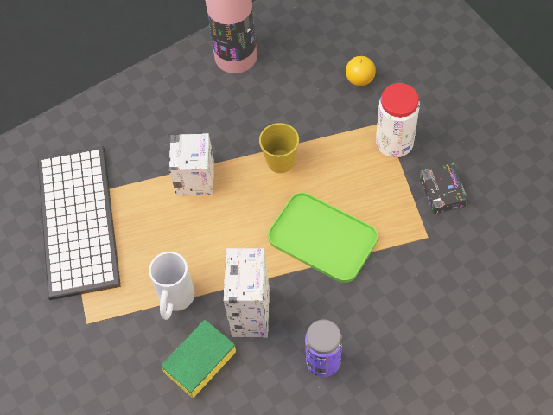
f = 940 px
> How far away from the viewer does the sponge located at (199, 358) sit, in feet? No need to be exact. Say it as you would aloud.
five feet
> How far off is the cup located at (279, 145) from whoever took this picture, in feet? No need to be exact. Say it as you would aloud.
six feet
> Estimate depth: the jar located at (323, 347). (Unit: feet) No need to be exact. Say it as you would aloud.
five feet
